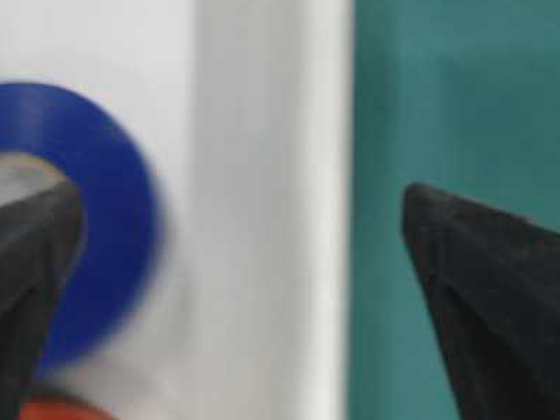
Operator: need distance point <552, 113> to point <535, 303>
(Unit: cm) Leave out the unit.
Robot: 14.4
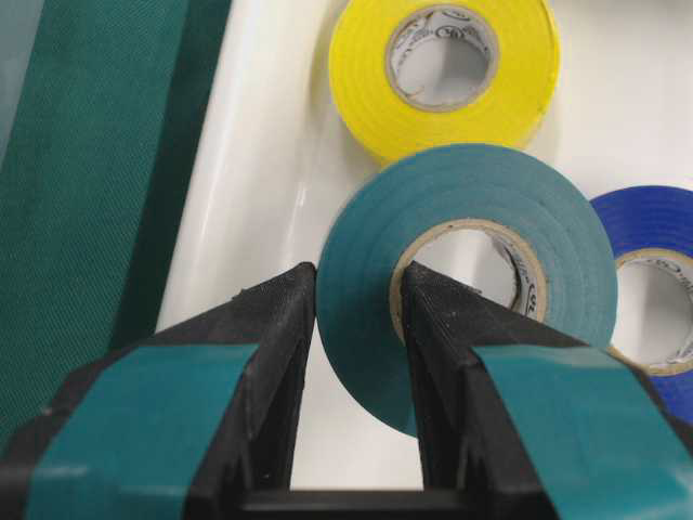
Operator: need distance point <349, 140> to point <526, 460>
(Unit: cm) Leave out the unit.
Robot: 18.0
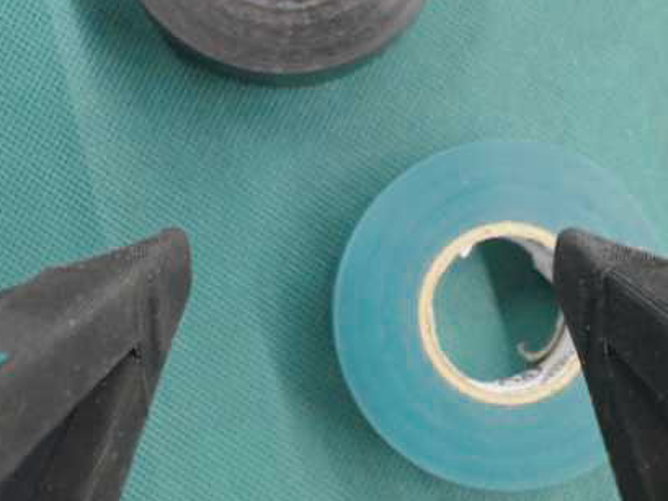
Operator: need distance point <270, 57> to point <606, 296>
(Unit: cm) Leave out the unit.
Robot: 9.7
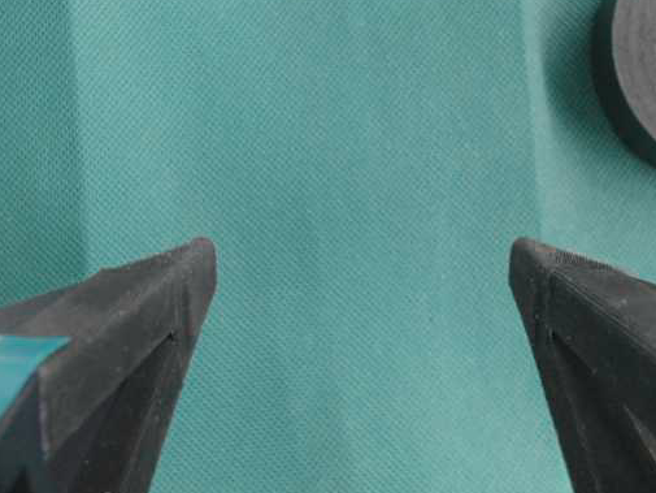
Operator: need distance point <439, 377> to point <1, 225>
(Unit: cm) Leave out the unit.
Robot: 11.9
